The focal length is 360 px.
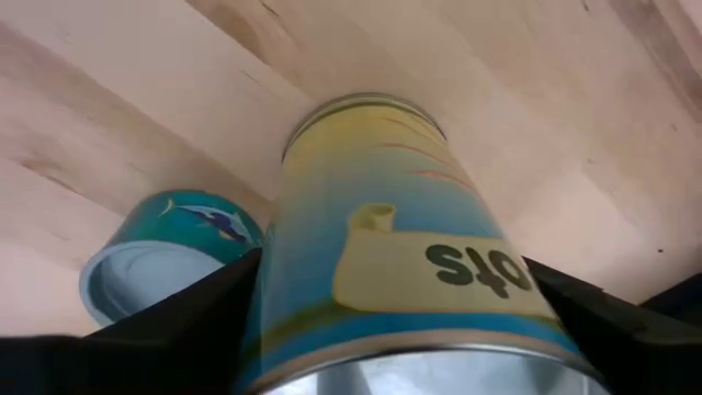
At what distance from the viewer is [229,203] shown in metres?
0.142

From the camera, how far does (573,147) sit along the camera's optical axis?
132mm

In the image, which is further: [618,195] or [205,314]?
[618,195]

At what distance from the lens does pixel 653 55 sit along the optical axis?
0.115 meters

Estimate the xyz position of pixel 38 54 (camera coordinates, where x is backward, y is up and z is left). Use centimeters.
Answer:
(-11.1, 4.6, 9.7)

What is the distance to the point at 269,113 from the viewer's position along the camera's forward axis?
123 mm

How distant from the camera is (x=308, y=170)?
9.4 centimetres

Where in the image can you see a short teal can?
[165, 263]

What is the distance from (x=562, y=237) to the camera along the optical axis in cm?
15.7

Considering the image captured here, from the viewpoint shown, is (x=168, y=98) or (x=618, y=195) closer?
(x=168, y=98)

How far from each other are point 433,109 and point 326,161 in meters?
0.052

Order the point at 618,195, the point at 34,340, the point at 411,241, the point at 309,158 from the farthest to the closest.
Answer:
1. the point at 618,195
2. the point at 309,158
3. the point at 411,241
4. the point at 34,340

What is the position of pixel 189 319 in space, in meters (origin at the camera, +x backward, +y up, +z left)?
(-0.062, -0.021, 0.028)

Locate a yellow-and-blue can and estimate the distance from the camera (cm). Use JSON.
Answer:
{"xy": [383, 241], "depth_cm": 6.5}

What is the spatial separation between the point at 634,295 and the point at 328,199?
18.5 centimetres

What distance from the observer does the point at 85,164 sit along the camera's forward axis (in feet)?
0.433

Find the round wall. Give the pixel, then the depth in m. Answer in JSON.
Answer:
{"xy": [287, 296], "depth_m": 0.063}

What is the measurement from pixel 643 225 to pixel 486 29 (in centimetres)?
11.5

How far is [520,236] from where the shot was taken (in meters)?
0.156

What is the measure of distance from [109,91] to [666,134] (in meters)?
0.198
